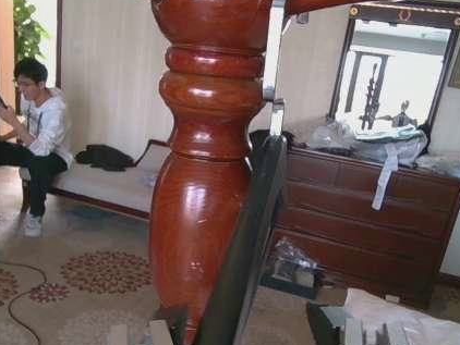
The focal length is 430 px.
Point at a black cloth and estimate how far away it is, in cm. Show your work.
Position in the image: (103, 157)
Opposite edges: (81, 151), (134, 164)
Apparent size = √((134 - 81)² + (164 - 151)²) = 55 px
Actual size ≈ 47.2 cm
Distance from the camera = focal length × actual size / apparent size = 430 × 47.2 / 55 = 369.0 cm
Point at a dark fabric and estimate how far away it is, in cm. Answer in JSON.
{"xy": [2, 152], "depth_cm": 309.1}
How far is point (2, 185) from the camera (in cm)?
393.9
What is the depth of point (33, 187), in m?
2.958
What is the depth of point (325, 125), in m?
2.852
